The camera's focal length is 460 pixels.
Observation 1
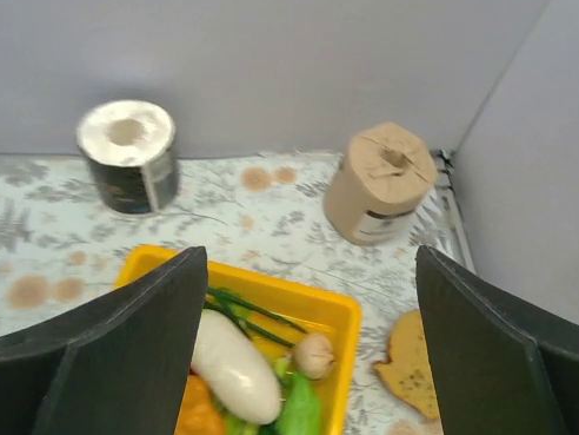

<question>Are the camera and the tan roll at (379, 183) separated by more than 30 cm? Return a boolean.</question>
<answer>True</answer>
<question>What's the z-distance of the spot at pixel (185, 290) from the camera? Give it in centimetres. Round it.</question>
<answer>13</answer>
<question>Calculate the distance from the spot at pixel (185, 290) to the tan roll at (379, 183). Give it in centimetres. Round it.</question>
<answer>40</answer>
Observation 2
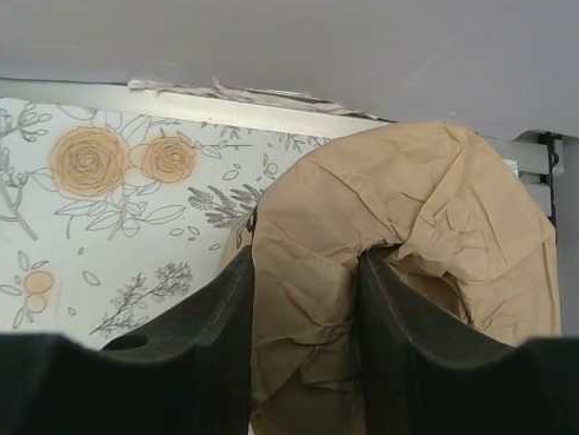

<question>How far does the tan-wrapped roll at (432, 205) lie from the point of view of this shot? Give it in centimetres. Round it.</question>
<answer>13</answer>
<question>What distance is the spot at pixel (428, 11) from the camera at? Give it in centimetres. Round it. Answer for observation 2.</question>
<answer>20</answer>
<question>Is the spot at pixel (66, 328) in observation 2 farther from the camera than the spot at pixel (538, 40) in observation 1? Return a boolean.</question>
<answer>False</answer>
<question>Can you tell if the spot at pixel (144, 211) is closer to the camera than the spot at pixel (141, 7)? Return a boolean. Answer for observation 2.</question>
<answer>False</answer>
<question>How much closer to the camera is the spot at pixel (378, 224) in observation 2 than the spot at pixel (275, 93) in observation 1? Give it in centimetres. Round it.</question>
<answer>44</answer>
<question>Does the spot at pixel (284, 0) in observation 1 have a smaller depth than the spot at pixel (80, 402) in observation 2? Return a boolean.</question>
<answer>False</answer>
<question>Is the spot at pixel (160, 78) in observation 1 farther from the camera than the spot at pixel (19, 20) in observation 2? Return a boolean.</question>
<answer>True</answer>
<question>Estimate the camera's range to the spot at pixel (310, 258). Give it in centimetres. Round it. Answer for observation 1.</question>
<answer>57</answer>
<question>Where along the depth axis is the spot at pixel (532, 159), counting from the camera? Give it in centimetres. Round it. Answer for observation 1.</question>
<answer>51</answer>
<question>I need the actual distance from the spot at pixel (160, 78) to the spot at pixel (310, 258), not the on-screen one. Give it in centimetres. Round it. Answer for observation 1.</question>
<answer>28</answer>
